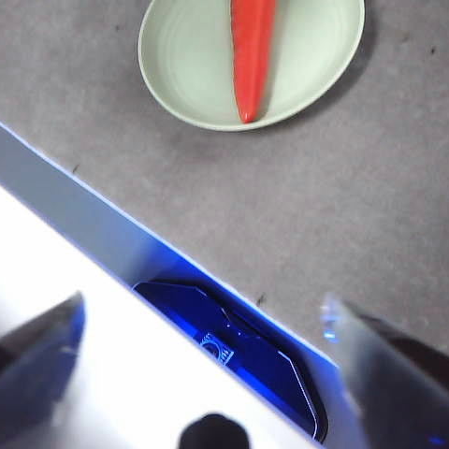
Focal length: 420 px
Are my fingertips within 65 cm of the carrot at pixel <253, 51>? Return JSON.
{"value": true}
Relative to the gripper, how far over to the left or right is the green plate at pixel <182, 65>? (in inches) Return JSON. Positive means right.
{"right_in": -0.9}
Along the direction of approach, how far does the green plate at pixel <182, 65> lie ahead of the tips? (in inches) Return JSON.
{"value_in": 12.5}
